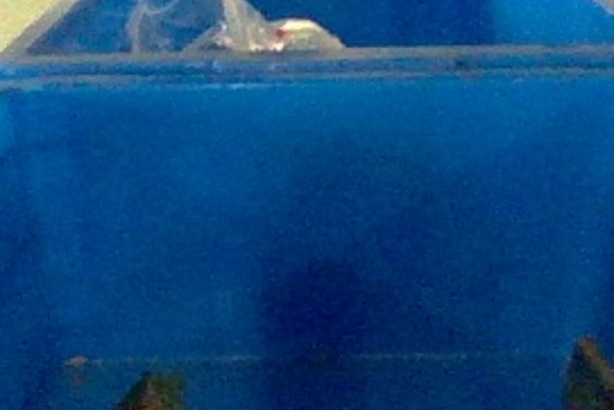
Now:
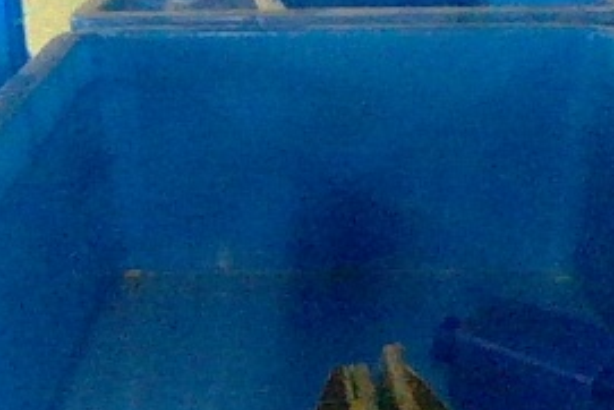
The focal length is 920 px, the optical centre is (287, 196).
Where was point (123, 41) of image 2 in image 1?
[49, 97]
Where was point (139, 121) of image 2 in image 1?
[75, 189]
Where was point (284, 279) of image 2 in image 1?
[252, 370]
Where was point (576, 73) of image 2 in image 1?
[600, 132]
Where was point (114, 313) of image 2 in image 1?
out of view
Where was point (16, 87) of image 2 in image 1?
out of view
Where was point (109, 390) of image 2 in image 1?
out of view
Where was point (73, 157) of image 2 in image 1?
out of view
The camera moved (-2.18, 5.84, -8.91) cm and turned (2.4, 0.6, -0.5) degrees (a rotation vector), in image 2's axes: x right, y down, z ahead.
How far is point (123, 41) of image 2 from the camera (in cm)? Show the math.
Same point in image 1: (49, 97)
Lens distortion: small
With the camera's turn undone = (49, 97) rotated by (-2.4, -0.6, 0.5) degrees = (40, 134)
Shift in y = 134 - 41 = 93 px
Pixels from centre = 134 - 196 = -62 px
Depth = (focal length * move down - pixels from centre * move ahead) / shift = (920 * 5.84 - (-62) * (-8.91)) / 93 = (5372.8 - 552.42) / 93 = 4820.38 / 93 = 51.8 cm
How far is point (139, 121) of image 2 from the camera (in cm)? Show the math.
Same point in image 1: (75, 189)
Lens distortion: small
With the camera's turn undone = (75, 189) rotated by (-2.4, -0.6, 0.5) degrees = (65, 226)
Shift in y = 226 - 121 = 105 px
Pixels from centre = 226 - 196 = 30 px
Depth = (focal length * move down - pixels from centre * move ahead) / shift = (920 * 5.84 - 30 * (-8.91)) / 105 = (5372.8 - (-267.3)) / 105 = 5640.1 / 105 = 53.7 cm
